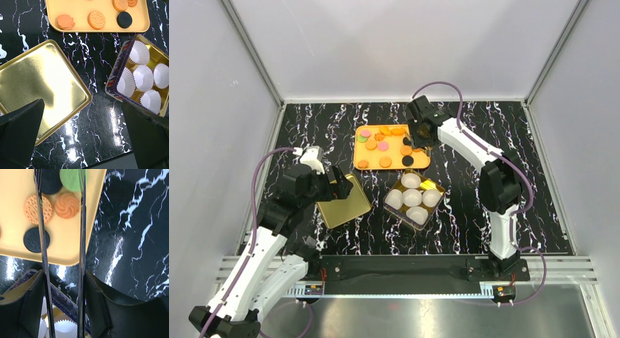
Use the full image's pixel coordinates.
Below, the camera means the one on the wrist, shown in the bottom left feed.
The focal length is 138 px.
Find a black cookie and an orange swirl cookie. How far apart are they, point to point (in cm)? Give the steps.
Black cookie: pixel (33, 239), depth ≈ 23.5 cm
Orange swirl cookie: pixel (67, 205), depth ≈ 21.7 cm
Offset across the image ≈ 7.8 cm
Depth offset = 23.5 - 21.7 = 1.8 cm
Total distance = √(offset across the image² + depth offset²) = √(7.8² + 1.8²) = 8.0 cm
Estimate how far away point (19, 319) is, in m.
0.067
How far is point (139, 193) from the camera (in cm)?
22.9
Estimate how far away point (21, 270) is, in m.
0.269
